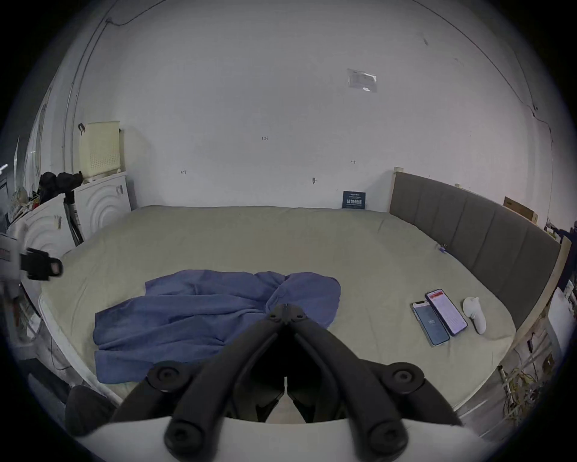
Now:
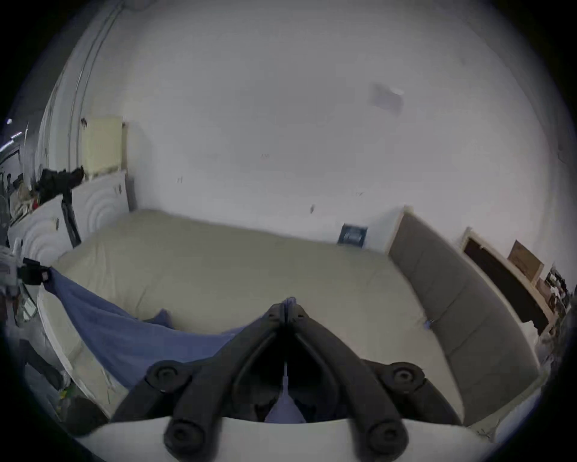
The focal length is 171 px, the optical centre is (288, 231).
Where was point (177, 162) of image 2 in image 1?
[178, 155]
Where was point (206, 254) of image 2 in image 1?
[222, 225]
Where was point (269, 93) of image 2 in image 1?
[262, 84]
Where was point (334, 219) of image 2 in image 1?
[334, 187]
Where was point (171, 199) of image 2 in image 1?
[174, 192]
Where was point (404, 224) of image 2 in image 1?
[397, 183]
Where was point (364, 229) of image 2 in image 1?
[363, 194]
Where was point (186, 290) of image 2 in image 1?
[210, 251]
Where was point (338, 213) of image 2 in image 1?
[336, 182]
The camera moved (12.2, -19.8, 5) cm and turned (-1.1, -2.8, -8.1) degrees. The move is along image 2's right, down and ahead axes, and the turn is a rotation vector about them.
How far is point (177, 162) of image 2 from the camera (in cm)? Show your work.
Same point in image 1: (178, 155)
Lens distortion: too large to triangulate
Depth ≈ 100.2 cm
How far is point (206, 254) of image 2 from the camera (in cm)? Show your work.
Same point in image 1: (222, 225)
Lens distortion: too large to triangulate
Depth ≈ 77.7 cm
